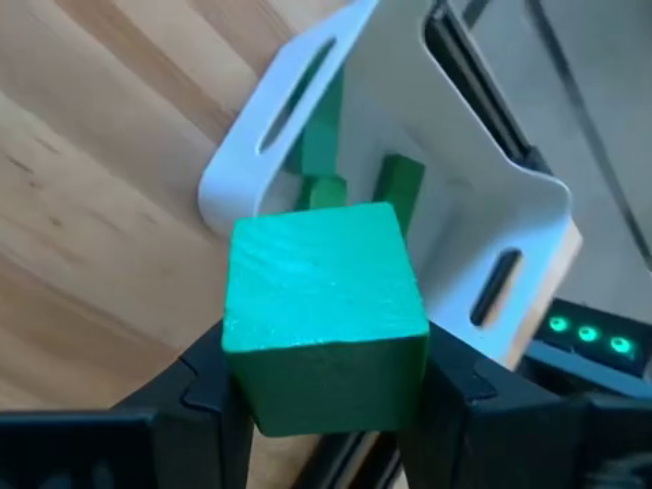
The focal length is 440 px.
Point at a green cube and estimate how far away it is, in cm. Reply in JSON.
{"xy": [325, 338], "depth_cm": 6.6}
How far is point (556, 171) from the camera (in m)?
2.048
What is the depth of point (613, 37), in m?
2.079
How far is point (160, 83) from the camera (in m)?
0.213
